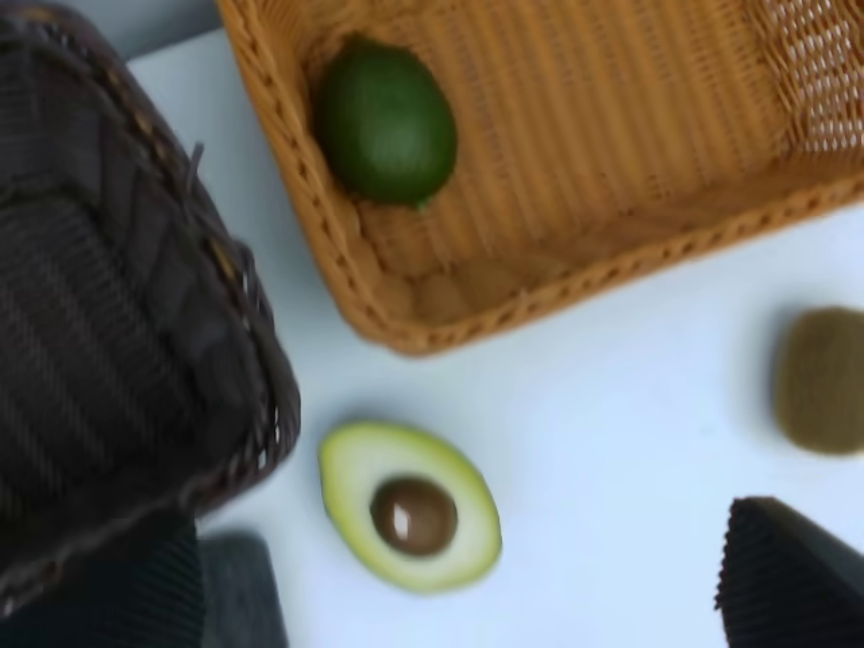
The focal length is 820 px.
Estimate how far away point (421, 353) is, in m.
0.317
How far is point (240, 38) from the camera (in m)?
0.294
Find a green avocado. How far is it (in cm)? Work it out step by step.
Pixel: (386, 123)
Edges: (315, 89), (455, 159)
Size in pixels = √((455 − 315)² + (159 − 89)²) = 157 px
True size ≈ 6.8 cm
Depth = focal length × true size / size in pixels = 820 × 6.8 / 157 = 35.5 cm
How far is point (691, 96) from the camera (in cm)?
42.7
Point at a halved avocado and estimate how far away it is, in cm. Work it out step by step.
Pixel: (411, 505)
Edges: (369, 422), (452, 588)
Size in pixels = √((452 − 369)² + (588 − 422)²) = 186 px
True size ≈ 8.2 cm
Depth = focal length × true size / size in pixels = 820 × 8.2 / 186 = 36.2 cm
